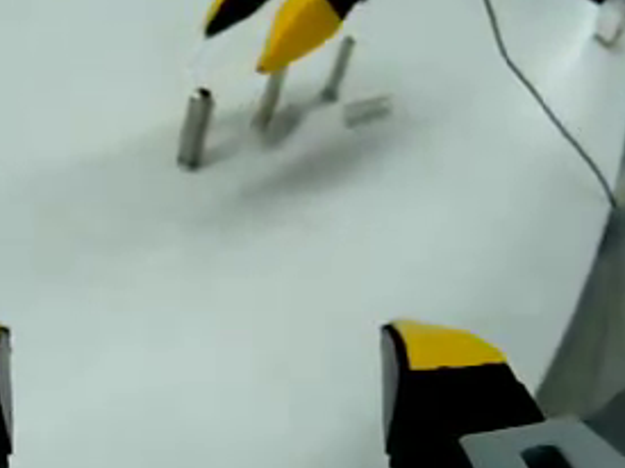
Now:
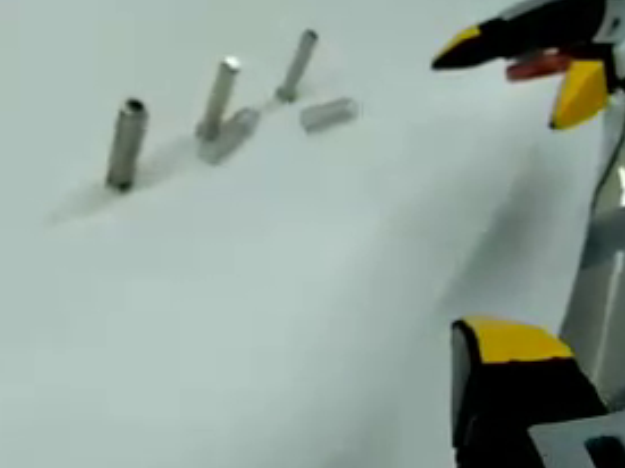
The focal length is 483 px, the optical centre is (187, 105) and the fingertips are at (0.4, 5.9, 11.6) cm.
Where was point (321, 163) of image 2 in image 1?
[363, 155]
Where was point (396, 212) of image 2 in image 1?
[430, 195]
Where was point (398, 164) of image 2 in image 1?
[432, 155]
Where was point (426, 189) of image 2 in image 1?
[457, 177]
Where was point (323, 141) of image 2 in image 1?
[364, 135]
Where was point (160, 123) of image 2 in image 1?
[223, 112]
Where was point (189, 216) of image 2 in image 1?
[247, 201]
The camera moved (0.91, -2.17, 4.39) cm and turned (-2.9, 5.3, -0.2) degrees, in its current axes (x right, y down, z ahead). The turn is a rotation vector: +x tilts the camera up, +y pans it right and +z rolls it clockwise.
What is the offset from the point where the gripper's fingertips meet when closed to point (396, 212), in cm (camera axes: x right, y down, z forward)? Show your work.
Match in image 1: (430, 195)
Lens distortion: large, but it mostly cancels out here
With the camera's turn undone = (430, 195) rotated by (2.9, -5.3, 0.2) degrees = (374, 168)
Disparity in y = 168 - 212 = -44 px
Pixels from centre = 168 - 105 = 63 px
Depth = (focal length · move down - pixels from centre · move ahead) / disparity = (483 · (-2.17) - 63 · 4.39) / (-44) = (-1048.11 - 276.57) / (-44) = -1324.68 / (-44) = 30.1 cm
Right of the camera ≈ 14.2 cm
Down from the camera ≈ 7.3 cm
Offset = (right, down, depth) - fingertips = (14.2, 7.3, 30.1) - (0.4, 5.9, 11.6) = (13.8, 1.4, 18.5) cm
Is that point where the fingertips would close? no
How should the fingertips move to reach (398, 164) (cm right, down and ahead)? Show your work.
Match in image 1: (432, 155)
Lens distortion: large, but it mostly cancels out here
With the camera's turn undone = (432, 155) rotated by (2.9, -5.3, 0.2) degrees = (377, 130)
Disparity in y = 130 - 164 = -34 px
Pixels from centre = 130 - 105 = 25 px
Depth = (focal length · move down - pixels from centre · move ahead) / disparity = (483 · (-2.17) - 25 · 4.39) / (-34) = (-1048.11 - 109.75) / (-34) = -1157.86 / (-34) = 34.1 cm
Right of the camera ≈ 16.0 cm
Down from the camera ≈ 4.5 cm
Offset = (right, down, depth) - fingertips = (16.0, 4.5, 34.1) - (0.4, 5.9, 11.6) = (15.6, -1.4, 22.5) cm
Is that point where the fingertips would close? no
